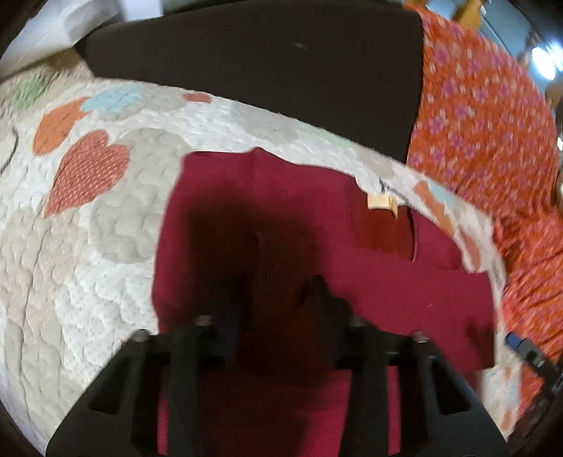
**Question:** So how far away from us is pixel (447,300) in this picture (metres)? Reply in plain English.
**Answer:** The scene depth at pixel (447,300) is 0.179 meters.

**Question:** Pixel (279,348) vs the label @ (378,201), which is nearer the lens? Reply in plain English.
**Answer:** In this photo, of pixel (279,348) and the label @ (378,201), the one closer to the camera is pixel (279,348).

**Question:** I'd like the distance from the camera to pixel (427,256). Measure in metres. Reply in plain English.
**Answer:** The distance from the camera to pixel (427,256) comes out to 0.204 meters.

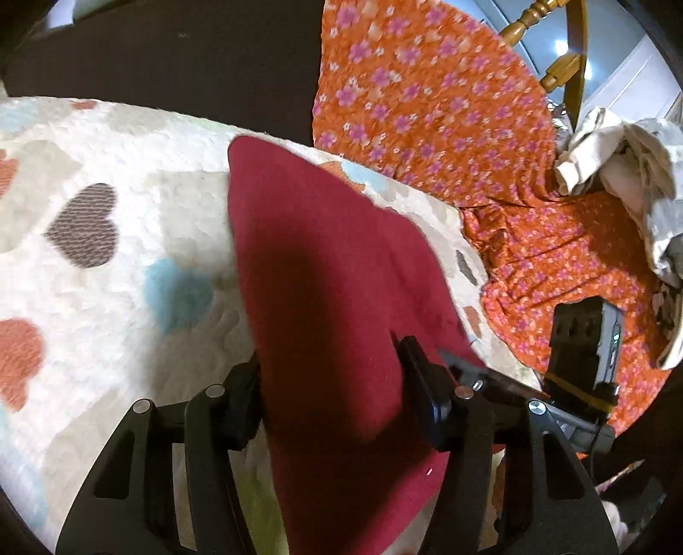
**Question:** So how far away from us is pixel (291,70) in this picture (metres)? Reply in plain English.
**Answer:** The scene depth at pixel (291,70) is 0.263 meters.

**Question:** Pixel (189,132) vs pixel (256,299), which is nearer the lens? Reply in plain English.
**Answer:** In this photo, of pixel (189,132) and pixel (256,299), the one closer to the camera is pixel (256,299).

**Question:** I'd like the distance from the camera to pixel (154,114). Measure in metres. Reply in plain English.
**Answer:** The distance from the camera to pixel (154,114) comes out to 0.218 meters.

